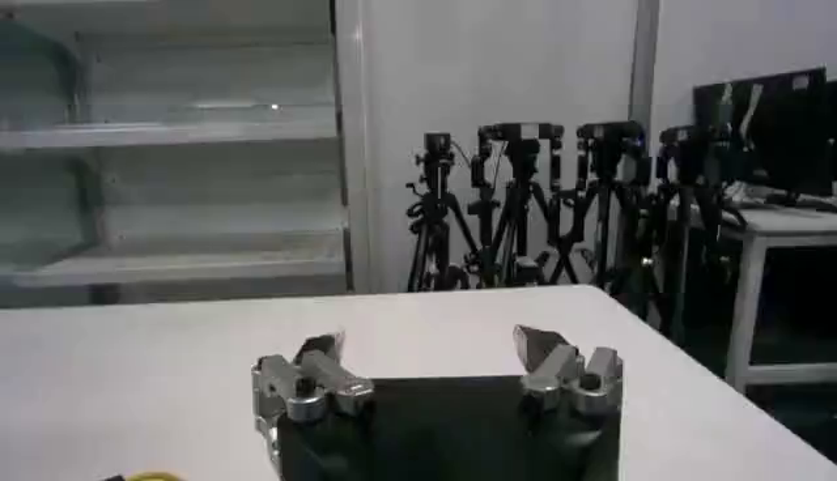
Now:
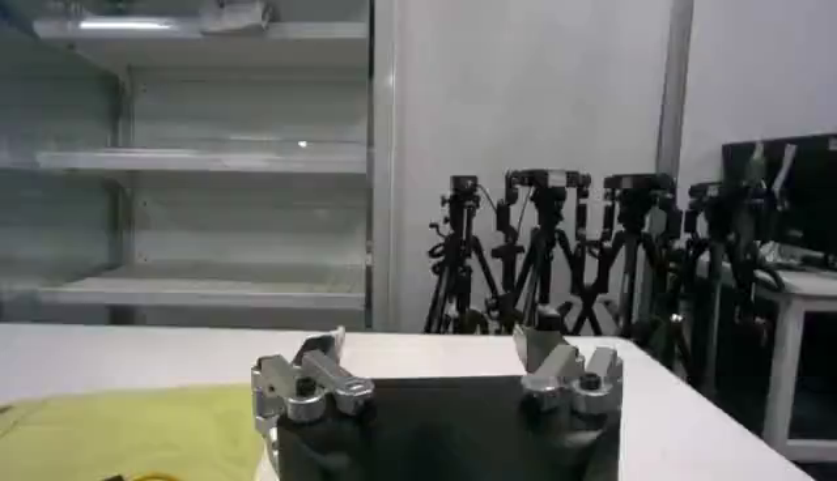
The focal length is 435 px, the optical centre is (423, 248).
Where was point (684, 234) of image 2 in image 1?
[655, 180]
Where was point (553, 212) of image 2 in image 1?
[527, 165]
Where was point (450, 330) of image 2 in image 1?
[431, 287]
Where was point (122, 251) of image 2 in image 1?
[95, 230]
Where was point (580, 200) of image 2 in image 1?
[553, 152]
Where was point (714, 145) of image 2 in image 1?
[685, 89]
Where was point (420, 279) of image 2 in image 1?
[399, 237]
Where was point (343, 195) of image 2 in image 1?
[316, 160]
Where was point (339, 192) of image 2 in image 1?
[312, 157]
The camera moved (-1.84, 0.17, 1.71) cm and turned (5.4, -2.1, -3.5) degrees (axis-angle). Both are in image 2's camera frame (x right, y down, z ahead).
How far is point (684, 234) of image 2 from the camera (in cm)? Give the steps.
In image 1: (655, 180)
Lens distortion: small
Corrected for the turn = (655, 180) rotated by (-5.4, 2.1, 3.5) degrees = (676, 235)
Shift in x = 676 − 684 = -8 px, too small to triangulate
Depth ≈ 149.0 cm
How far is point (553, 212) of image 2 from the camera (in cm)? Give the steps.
In image 1: (527, 165)
Lens distortion: small
Corrected for the turn = (527, 165) rotated by (-5.4, 2.1, 3.5) degrees = (546, 213)
Shift in x = 546 − 553 = -7 px, too small to triangulate
Depth ≈ 129.4 cm
